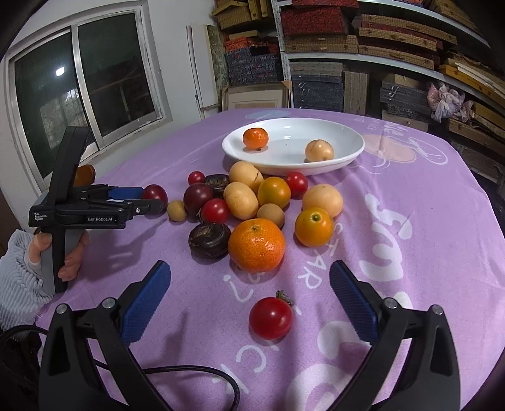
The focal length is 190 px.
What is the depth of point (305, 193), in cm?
21.5
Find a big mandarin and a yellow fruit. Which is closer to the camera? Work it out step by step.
Big mandarin: pixel (256, 244), depth ≈ 14.8 cm
Yellow fruit: pixel (240, 200), depth ≈ 20.4 cm
Depths: 14.8 < 20.4
Answer: big mandarin
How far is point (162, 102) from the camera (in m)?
1.286
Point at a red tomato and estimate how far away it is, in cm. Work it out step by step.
Location: (214, 210)
Edges: (201, 209), (229, 211)
Size in pixels = √((229 − 201)² + (211 − 209)²) = 28 px
Real size ≈ 3.1 cm
Depth = focal length × real size / size in pixels = 190 × 3.1 / 28 = 21.0 cm
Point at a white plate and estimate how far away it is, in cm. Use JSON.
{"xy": [290, 136], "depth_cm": 39.8}
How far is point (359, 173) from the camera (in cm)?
25.9
